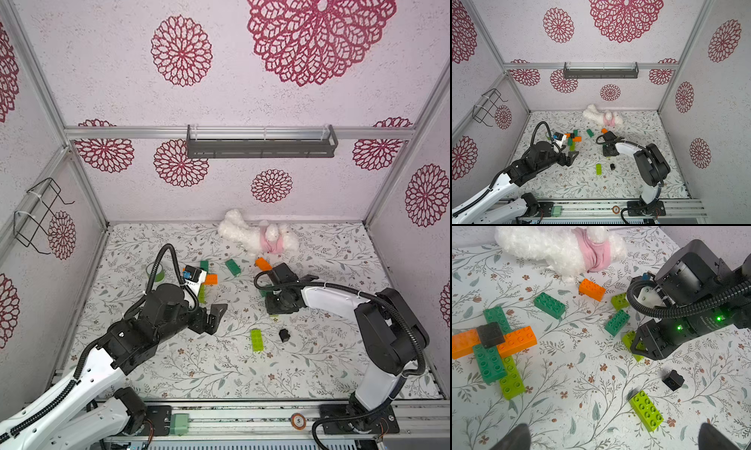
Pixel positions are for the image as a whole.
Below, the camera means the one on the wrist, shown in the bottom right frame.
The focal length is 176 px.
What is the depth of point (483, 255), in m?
0.455
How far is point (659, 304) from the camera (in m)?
0.276
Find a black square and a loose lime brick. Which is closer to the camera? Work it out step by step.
Black square: at (673, 380), depth ~ 37.7 cm
Loose lime brick: at (645, 411), depth ~ 33.5 cm
Depths: 33.5 < 37.7
Closer to the camera: loose lime brick
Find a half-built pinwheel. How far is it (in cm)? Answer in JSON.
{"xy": [490, 345], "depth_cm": 30.3}
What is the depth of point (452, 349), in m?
0.288
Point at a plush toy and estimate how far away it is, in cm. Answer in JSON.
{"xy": [557, 247], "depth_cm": 39.2}
